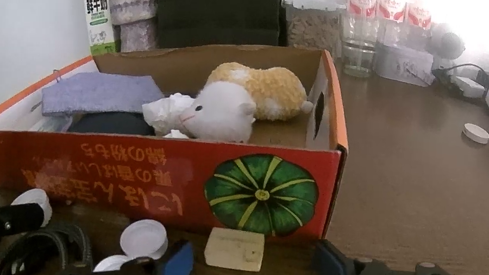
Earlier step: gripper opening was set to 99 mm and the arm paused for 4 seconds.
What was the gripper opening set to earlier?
99 mm
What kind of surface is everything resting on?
A dark brown tabletop
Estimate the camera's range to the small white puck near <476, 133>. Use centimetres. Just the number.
29.5
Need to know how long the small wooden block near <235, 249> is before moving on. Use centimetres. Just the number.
3.4
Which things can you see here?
An open red box holding soft toys and folded cloth, a pale block, white lids, clear bottles, a carton and some cables.
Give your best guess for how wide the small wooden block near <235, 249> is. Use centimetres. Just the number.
2.4
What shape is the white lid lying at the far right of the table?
Round and flat
